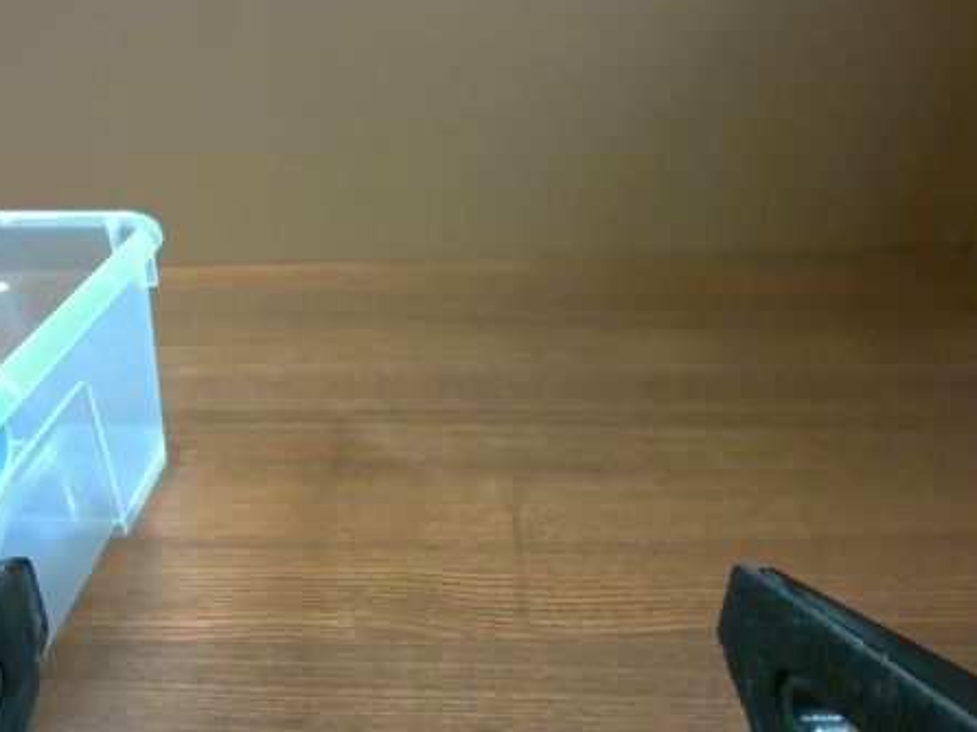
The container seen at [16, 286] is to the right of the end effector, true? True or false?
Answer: False.
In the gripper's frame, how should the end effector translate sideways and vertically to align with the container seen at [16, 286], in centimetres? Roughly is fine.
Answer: Left by 21cm and down by 6cm.
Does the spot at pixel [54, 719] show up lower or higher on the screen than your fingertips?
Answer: Lower.
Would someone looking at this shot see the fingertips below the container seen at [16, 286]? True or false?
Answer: True.
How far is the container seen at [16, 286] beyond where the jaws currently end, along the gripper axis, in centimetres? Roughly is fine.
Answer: 28cm.
